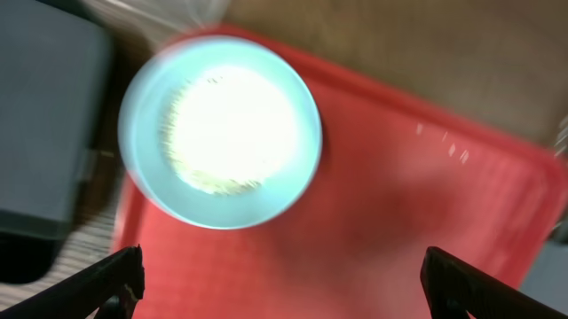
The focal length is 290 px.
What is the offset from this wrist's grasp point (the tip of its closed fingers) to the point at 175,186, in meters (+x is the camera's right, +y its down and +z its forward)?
(-0.077, -0.015, 0.110)

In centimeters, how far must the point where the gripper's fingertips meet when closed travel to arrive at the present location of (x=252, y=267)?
17.7

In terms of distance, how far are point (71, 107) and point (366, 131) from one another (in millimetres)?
221

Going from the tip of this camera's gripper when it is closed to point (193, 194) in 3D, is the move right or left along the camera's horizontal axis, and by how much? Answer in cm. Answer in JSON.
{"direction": "left", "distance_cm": 6.7}

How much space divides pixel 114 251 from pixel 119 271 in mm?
162

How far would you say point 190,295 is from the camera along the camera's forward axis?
255 millimetres

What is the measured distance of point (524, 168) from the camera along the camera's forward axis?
0.947 ft

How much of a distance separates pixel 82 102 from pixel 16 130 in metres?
0.048

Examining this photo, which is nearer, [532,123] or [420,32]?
[420,32]

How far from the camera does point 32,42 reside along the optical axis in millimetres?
183

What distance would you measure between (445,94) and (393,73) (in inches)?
2.20

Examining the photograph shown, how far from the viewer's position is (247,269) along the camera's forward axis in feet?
0.848

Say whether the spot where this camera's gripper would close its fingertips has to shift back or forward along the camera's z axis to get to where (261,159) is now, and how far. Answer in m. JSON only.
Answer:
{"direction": "forward", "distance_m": 0.131}

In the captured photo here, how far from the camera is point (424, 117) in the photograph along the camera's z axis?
24.7cm

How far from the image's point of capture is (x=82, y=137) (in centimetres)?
20.3

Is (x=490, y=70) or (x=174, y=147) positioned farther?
(x=490, y=70)

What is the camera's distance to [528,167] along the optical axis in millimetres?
289

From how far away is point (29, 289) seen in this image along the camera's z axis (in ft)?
0.745

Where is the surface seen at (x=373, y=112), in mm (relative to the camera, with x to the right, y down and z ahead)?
(74, -40, 241)

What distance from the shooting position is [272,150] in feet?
0.741

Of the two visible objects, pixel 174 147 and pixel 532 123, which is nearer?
pixel 174 147

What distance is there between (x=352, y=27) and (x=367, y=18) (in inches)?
0.56

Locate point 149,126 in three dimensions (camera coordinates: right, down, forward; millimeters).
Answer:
(-90, -23, 191)

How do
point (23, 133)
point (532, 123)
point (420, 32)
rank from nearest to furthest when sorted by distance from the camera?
point (23, 133)
point (420, 32)
point (532, 123)

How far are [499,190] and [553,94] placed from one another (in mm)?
104

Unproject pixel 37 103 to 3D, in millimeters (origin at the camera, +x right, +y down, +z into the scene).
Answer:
(-167, -39, 192)

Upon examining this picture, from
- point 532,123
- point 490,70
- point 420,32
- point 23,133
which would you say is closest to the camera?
point 23,133
